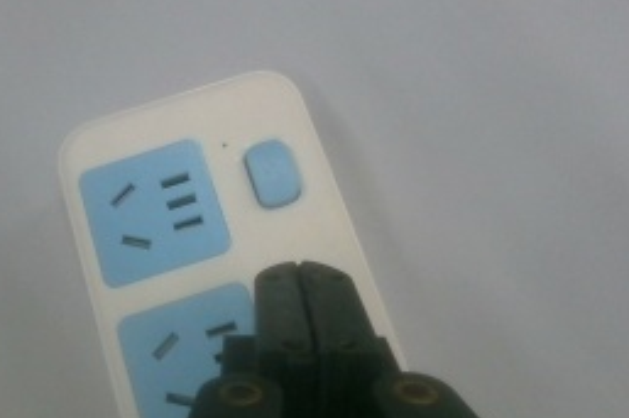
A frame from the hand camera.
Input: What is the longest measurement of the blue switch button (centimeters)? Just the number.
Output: 1.9
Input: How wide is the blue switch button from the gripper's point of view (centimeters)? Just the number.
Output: 1.3
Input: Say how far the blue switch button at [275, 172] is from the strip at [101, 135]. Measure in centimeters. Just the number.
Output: 4.9
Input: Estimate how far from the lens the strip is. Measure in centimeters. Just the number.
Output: 14.8
